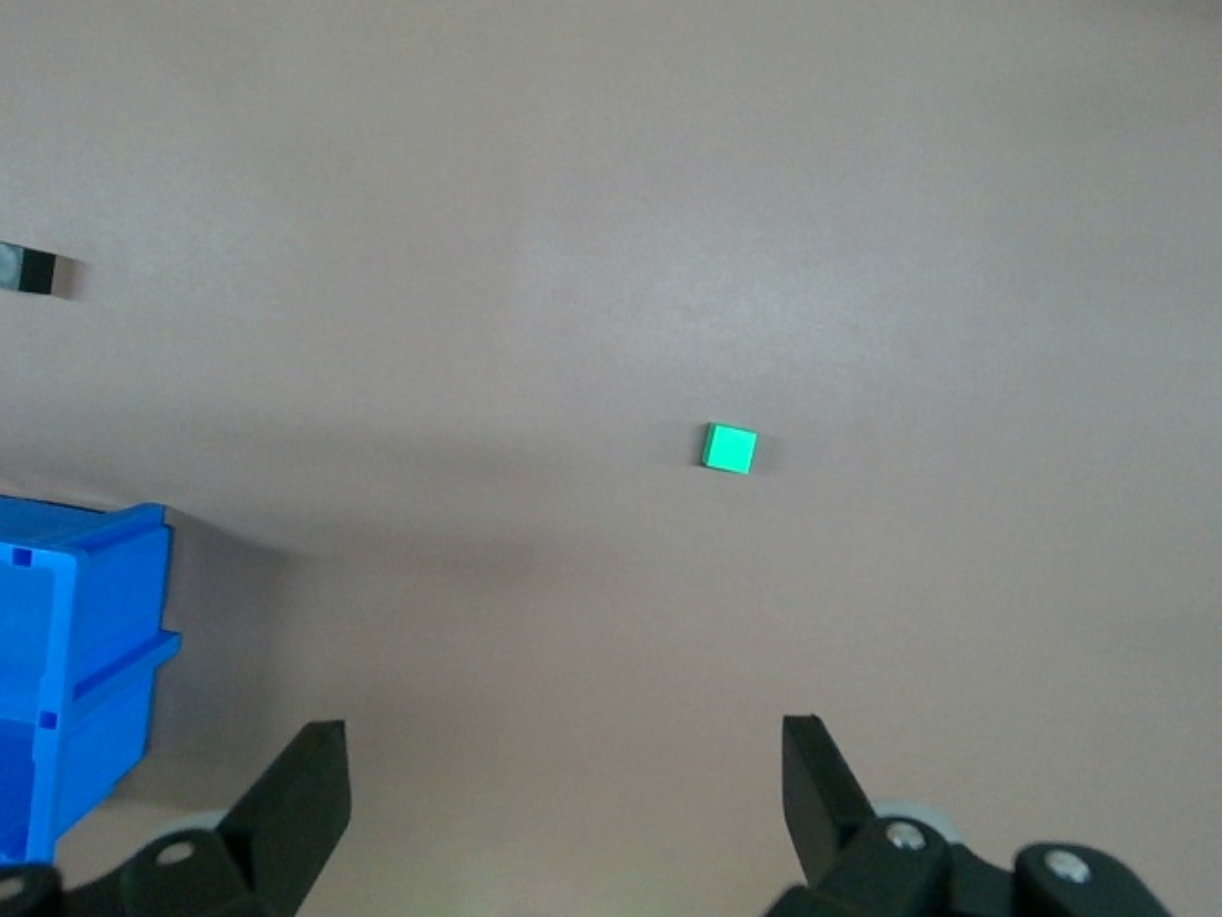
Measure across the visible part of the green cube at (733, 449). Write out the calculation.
Physical span ~ 3.9 cm
Edge pixels: (707, 444), (754, 454)
Span in pixels = sqrt((754 - 707)**2 + (454 - 444)**2) = 48 px
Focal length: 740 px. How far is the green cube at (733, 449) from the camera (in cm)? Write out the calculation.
Depth = focal length * physical span / span in pixels = 740 * 3.9 / 48 = 60.1 cm
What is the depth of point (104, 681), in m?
0.565
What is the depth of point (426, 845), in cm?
69.9
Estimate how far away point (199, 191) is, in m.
0.619
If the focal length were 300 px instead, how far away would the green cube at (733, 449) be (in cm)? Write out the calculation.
Depth = focal length * physical span / span in pixels = 300 * 3.9 / 48 = 24.4 cm
